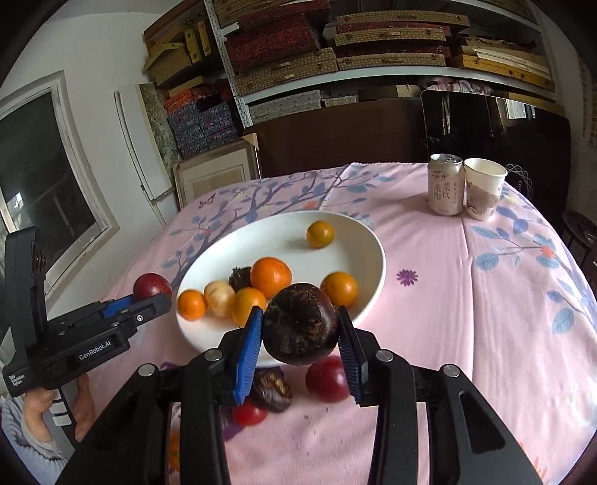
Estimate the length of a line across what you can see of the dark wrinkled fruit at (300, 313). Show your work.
Real size ≈ 4.1 cm
Endpoints: (300, 282), (300, 365)
Apparent size = 365 - 282 = 83 px
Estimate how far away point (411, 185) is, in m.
0.409
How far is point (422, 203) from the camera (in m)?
0.353
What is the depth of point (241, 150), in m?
1.122
